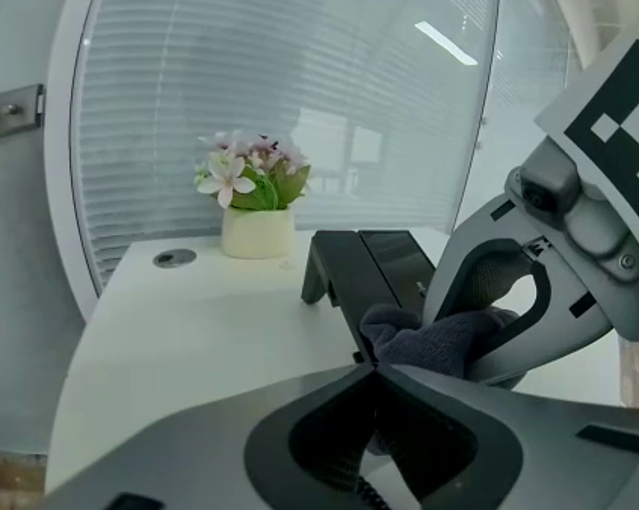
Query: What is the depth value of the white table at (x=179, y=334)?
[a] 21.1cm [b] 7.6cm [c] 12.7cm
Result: a
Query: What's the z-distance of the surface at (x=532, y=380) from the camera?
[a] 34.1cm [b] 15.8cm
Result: b
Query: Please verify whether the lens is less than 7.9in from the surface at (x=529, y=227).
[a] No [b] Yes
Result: b
